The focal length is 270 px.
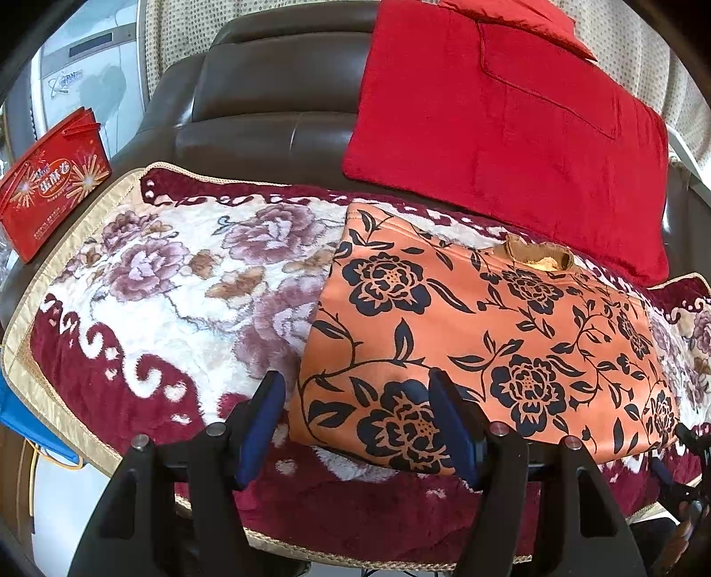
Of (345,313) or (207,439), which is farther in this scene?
(345,313)

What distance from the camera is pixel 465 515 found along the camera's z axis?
0.472 ft

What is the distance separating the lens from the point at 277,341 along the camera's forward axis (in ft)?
0.759

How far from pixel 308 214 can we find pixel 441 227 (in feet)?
0.633

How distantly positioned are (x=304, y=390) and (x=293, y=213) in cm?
29.0

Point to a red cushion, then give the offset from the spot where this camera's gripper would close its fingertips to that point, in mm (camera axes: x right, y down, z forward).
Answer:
(502,111), offset (300, -427, 260)

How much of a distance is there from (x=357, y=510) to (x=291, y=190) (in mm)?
466

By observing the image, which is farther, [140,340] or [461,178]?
[461,178]

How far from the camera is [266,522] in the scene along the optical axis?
0.138 metres

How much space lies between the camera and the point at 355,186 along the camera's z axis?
0.467 metres

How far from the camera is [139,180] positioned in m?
0.398

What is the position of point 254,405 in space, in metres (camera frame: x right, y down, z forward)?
(-0.036, 0.036, 0.088)

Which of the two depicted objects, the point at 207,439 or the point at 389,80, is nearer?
the point at 207,439

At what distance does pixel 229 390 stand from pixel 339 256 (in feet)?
0.507

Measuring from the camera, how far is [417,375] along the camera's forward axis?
0.185 metres

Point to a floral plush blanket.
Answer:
(178,284)

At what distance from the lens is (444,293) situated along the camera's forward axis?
0.232 m

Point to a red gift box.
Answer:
(49, 182)

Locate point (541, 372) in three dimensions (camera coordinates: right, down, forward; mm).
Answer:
(160, 58, 191)

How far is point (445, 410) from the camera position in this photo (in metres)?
0.090
